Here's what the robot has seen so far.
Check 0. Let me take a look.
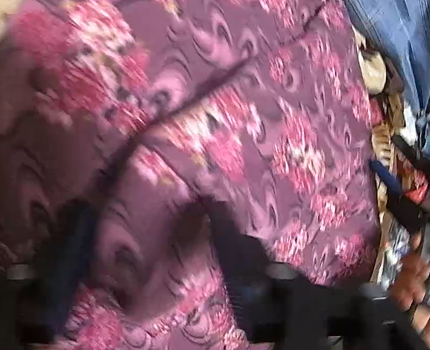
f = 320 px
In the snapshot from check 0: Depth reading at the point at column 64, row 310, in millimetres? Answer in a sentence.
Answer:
The distance from the camera to the point at column 64, row 310 comes out to 75 mm.
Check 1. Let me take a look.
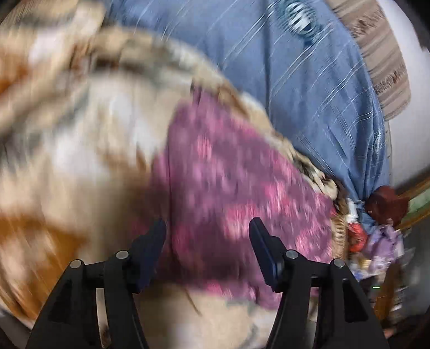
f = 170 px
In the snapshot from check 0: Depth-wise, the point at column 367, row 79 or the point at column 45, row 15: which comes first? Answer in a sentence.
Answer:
From the camera's viewpoint, the closer of the point at column 367, row 79 and the point at column 45, row 15 is the point at column 45, row 15.
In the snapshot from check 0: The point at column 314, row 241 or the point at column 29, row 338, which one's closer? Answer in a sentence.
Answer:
In the depth comparison of the point at column 29, row 338 and the point at column 314, row 241, the closer one is the point at column 29, row 338.
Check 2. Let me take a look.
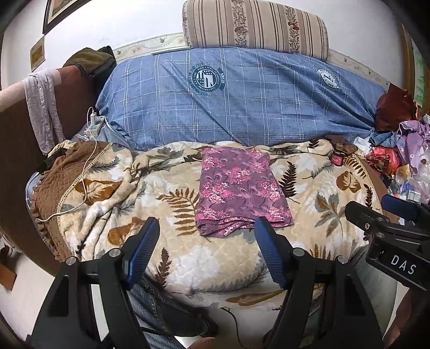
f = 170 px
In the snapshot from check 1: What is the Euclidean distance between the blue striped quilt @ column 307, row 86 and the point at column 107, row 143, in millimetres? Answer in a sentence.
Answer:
The segment joining the blue striped quilt @ column 307, row 86 and the point at column 107, row 143 has a length of 452 mm.
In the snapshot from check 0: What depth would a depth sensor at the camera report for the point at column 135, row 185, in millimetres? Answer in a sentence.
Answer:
The point at column 135, row 185 has a depth from the camera of 124 mm.
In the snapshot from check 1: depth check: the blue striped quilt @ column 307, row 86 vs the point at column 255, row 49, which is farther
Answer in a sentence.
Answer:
Checking the blue striped quilt @ column 307, row 86 against the point at column 255, row 49, the farther from the camera turns out to be the blue striped quilt @ column 307, row 86.
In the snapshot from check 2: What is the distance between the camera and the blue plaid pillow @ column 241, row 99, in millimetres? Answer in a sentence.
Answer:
The distance from the camera to the blue plaid pillow @ column 241, row 99 is 610 mm.
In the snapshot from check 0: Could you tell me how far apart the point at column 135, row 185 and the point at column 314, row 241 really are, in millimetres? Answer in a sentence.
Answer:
The point at column 135, row 185 and the point at column 314, row 241 are 244 mm apart.
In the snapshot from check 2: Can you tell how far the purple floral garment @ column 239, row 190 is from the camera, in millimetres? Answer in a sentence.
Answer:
Looking through the camera, the purple floral garment @ column 239, row 190 is about 406 mm away.
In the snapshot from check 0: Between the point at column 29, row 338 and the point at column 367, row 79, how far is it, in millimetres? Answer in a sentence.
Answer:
The estimated distance from the point at column 29, row 338 to the point at column 367, row 79 is 640 mm.
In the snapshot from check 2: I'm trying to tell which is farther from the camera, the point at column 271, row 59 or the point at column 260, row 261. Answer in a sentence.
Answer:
For the point at column 271, row 59 versus the point at column 260, row 261, the deeper object is the point at column 271, row 59.
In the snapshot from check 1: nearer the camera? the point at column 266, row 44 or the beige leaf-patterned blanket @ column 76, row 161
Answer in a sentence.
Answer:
Looking at the point at column 266, row 44 and the beige leaf-patterned blanket @ column 76, row 161, the camera sits closer to the beige leaf-patterned blanket @ column 76, row 161.
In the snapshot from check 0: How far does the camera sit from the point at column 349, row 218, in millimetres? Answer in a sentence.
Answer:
The depth at the point at column 349, row 218 is 356 mm.
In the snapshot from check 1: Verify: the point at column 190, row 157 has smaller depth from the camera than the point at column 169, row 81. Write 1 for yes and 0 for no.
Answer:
1
